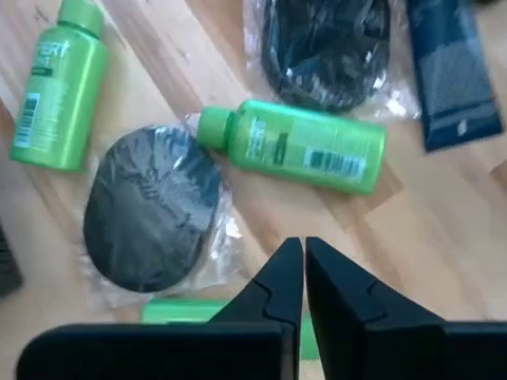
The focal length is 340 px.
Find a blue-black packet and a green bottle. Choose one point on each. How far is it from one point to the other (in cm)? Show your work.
Blue-black packet: at (459, 115), depth ≈ 19.4 cm
Green bottle: at (308, 147), depth ≈ 17.8 cm
Difference in the image plane ≈ 9.0 cm
Depth difference = 19.4 − 17.8 = 1.6 cm
Straight-line distance = √(difference in the image plane² + depth difference²) = √(9.0² + 1.6²) = 9.1 cm
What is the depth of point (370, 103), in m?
0.202
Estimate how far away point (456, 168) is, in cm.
19.8
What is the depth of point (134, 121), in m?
0.210
